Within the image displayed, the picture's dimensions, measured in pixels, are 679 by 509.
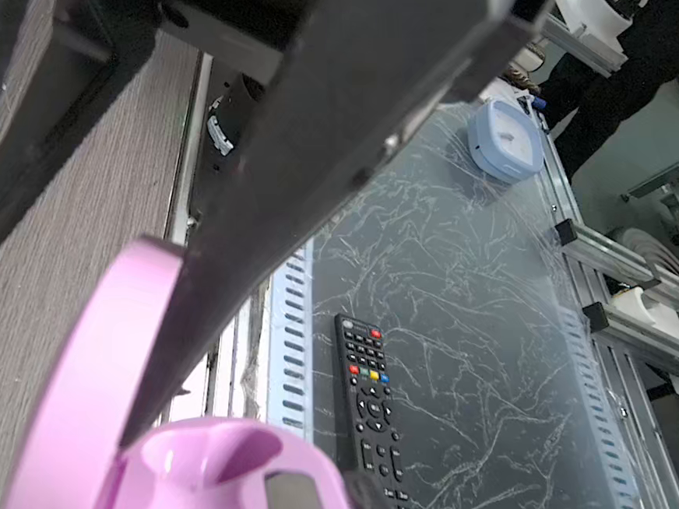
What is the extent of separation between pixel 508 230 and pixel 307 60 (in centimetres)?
65.9

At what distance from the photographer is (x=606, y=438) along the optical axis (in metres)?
0.618

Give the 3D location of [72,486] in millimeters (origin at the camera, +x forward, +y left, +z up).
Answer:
(59, 32, -26)

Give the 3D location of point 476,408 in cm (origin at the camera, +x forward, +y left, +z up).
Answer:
(51.2, -11.2, -12.4)

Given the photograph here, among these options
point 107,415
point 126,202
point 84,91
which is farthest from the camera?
point 126,202

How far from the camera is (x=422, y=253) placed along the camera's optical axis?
0.570m

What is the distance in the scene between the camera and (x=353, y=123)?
0.241 feet

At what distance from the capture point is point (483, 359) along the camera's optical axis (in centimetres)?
55.1

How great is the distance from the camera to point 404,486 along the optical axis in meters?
0.412

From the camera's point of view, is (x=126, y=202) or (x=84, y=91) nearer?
(x=84, y=91)

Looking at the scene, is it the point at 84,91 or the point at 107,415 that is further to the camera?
the point at 84,91

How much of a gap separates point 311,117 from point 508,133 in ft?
2.368

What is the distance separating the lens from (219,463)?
82 millimetres

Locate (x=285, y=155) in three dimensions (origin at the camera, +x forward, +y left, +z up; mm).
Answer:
(74, 8, 13)

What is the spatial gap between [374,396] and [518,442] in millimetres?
174

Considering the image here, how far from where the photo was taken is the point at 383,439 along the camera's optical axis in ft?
1.344

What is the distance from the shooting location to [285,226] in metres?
0.076

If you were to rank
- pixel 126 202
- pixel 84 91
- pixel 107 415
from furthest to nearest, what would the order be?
pixel 126 202 → pixel 84 91 → pixel 107 415

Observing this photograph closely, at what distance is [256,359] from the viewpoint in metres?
0.382

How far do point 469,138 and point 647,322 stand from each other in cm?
30.8

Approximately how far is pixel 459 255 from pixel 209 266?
21.69 inches

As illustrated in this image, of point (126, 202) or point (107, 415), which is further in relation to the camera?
point (126, 202)

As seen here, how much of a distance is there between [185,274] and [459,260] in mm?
548
